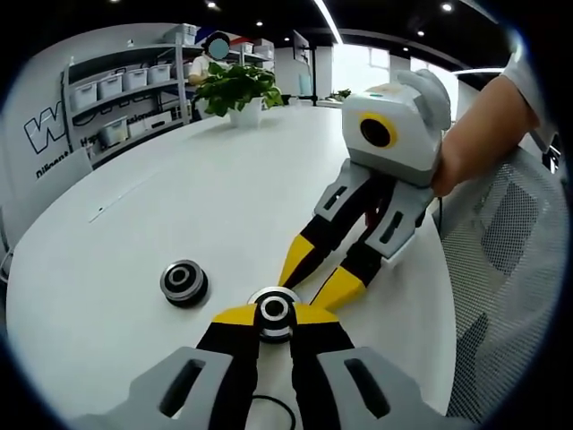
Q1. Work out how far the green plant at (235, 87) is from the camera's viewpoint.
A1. 0.581 m

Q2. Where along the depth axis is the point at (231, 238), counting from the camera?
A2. 0.205 m

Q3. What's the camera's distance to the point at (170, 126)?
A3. 2.070 m

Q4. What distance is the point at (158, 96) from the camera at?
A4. 1.844 m

